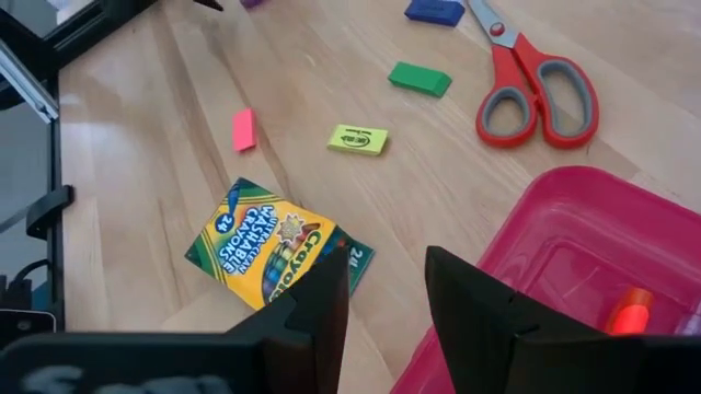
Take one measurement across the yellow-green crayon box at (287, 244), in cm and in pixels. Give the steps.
Actual size ≈ 6.9 cm
Endpoints: (247, 303), (310, 212)
Apparent size = √((310 − 247)² + (303 − 212)²) = 111 px
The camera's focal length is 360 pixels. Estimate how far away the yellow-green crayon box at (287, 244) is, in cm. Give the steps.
Distance = focal length × actual size / apparent size = 360 × 6.9 / 111 = 22.4 cm
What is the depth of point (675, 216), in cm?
16.4
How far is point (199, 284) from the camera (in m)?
0.273
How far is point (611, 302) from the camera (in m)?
0.175
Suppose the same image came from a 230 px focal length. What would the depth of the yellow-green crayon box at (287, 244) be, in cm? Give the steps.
Distance = focal length × actual size / apparent size = 230 × 6.9 / 111 = 14.3 cm
